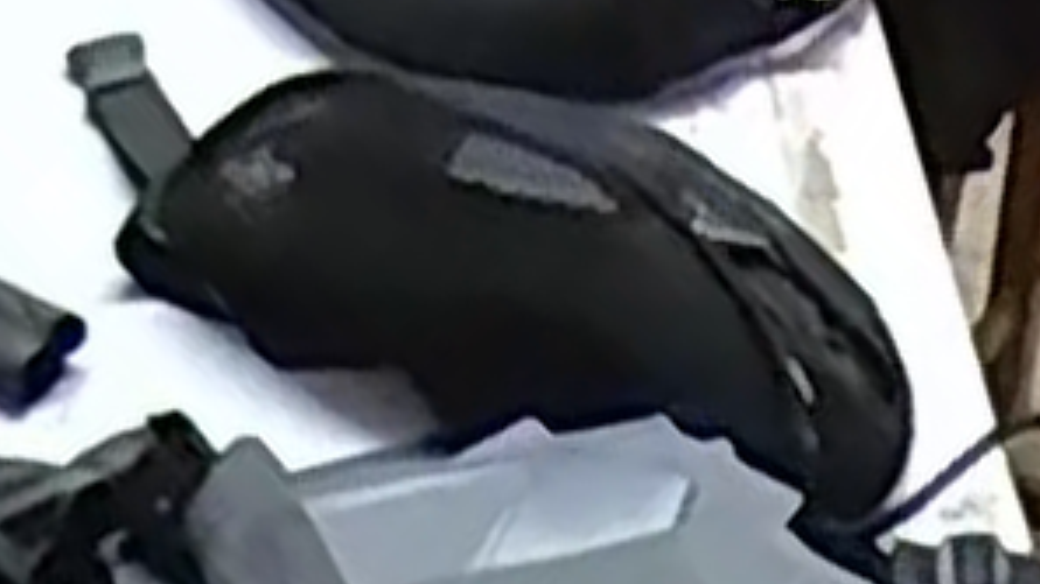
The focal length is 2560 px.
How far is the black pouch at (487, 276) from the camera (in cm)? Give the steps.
Endpoints: (122, 223), (910, 383)
Actual size ≈ 27.9 cm
Apparent size = √((910 − 122)² + (383 − 223)²) = 804 px
Distance = focal length × actual size / apparent size = 2560 × 27.9 / 804 = 88.8 cm
